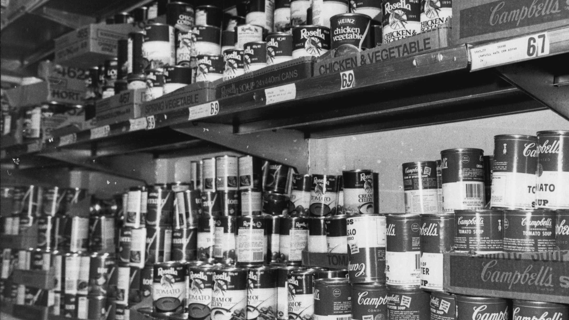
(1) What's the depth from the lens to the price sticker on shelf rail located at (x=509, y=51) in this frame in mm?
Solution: 1073 mm.
